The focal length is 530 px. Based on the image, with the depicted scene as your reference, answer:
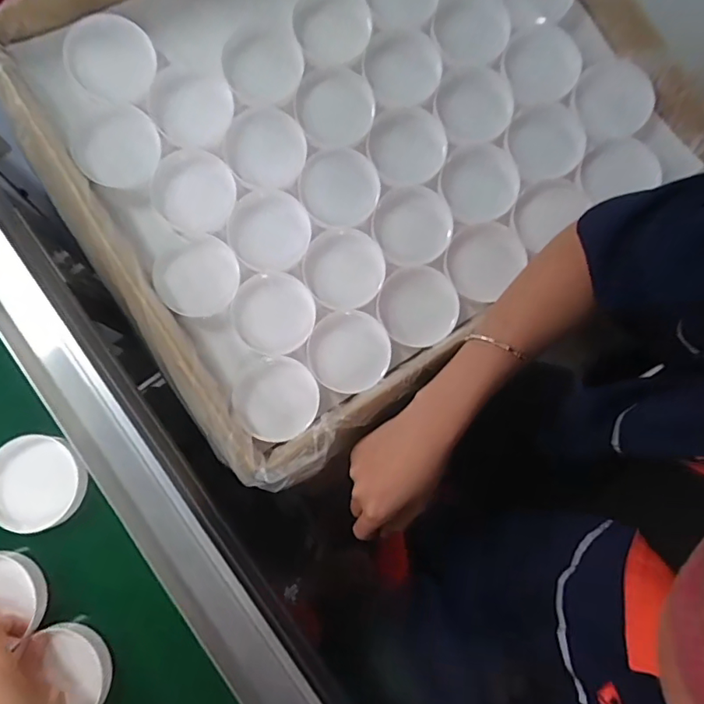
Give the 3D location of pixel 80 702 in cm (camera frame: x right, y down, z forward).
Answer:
(-21.3, 27.5, 41.6)

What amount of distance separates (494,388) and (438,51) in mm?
338

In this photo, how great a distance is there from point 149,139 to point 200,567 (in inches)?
15.18

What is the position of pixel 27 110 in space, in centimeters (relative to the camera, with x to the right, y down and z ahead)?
(-27.4, -20.4, 44.7)

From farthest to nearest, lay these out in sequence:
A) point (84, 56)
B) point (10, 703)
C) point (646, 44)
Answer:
1. point (646, 44)
2. point (84, 56)
3. point (10, 703)

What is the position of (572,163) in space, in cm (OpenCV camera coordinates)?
(21.5, -18.4, 51.8)

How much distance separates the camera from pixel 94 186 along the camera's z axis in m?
0.48

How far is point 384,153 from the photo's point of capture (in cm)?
54.4

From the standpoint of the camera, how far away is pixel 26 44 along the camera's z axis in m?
0.47

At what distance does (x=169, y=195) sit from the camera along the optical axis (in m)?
0.49

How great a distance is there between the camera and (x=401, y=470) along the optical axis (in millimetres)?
444

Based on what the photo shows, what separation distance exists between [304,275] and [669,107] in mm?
389

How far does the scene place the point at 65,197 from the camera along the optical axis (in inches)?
17.91

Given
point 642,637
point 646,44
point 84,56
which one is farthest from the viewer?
point 646,44

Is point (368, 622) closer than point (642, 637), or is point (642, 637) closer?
point (642, 637)

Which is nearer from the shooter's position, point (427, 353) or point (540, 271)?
point (540, 271)

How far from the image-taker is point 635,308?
0.36 metres

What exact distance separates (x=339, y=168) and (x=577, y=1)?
286 mm

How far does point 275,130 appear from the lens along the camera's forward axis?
51.2 cm

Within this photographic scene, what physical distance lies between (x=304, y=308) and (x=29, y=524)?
11.56 inches

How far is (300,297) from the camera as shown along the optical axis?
19.68 inches

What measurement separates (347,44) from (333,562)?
2.480 feet
